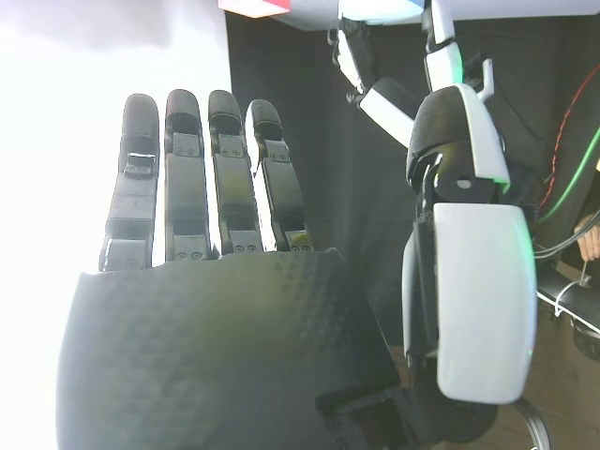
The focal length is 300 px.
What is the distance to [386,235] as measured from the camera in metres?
0.917

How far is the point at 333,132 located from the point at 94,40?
55.2cm

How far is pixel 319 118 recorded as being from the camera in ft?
2.489

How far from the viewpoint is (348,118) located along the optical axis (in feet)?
2.478

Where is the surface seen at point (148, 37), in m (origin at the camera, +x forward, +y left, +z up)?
(0.369, 0.197, 0.263)

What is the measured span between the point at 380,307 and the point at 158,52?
0.931 meters

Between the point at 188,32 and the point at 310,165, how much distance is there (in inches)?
16.88

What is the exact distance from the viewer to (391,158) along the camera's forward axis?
0.801m

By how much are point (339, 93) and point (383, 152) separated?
0.620ft

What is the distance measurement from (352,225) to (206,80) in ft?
1.874

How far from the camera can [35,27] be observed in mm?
274

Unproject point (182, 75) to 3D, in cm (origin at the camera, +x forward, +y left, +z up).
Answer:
(41.7, 17.0, 23.7)

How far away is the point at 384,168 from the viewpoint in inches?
32.06

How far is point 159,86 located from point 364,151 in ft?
1.757

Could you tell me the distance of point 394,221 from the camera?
894 mm

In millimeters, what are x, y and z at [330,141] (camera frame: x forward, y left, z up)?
(778, -75, 262)

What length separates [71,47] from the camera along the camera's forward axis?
30.4 cm

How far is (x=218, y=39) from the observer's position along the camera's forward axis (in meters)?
0.456
